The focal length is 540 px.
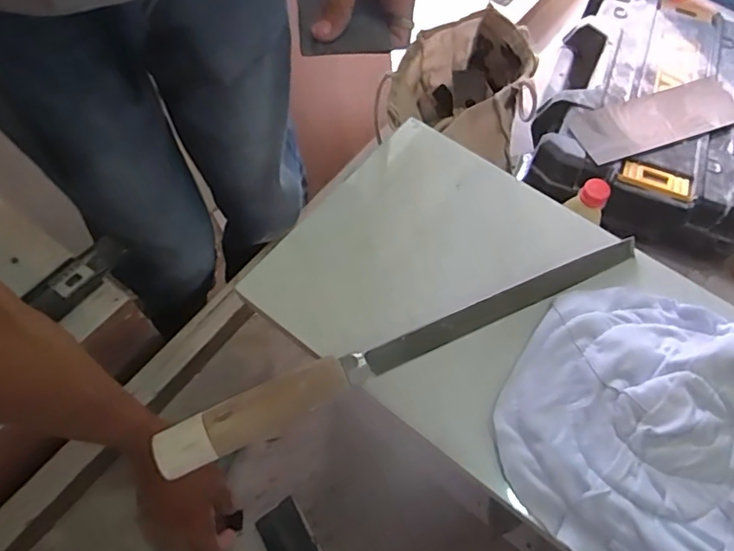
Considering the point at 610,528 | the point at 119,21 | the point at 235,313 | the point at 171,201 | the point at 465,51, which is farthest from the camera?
the point at 465,51

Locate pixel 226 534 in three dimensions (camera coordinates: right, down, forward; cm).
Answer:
(-14.9, 27.7, 59.6)

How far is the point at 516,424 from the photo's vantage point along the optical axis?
1.009ft

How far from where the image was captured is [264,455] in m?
0.633

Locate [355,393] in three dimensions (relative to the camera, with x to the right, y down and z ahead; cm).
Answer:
(-1.2, 13.7, 63.1)

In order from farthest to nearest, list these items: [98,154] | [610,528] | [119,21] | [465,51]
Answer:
1. [465,51]
2. [98,154]
3. [119,21]
4. [610,528]

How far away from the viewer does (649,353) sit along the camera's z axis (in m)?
0.319

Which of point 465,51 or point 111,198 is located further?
point 465,51

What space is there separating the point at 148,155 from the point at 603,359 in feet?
1.512

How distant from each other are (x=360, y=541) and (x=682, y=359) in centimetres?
39.9

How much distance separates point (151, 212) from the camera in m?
0.588

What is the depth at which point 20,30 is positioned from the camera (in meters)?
0.423

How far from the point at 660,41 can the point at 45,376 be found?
0.923m

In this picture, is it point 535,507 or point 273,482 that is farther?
point 273,482

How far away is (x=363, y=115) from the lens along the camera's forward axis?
1.120 m

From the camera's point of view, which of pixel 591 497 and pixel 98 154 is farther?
pixel 98 154

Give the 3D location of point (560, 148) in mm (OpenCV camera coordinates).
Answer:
(265, -173, 711)

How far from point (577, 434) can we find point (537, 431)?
0.023 meters

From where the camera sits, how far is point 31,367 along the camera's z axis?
1.179 ft

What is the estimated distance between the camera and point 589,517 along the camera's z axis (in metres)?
0.279

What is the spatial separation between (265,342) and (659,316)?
0.468m

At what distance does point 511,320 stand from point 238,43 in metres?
0.375

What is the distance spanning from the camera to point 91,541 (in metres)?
0.603
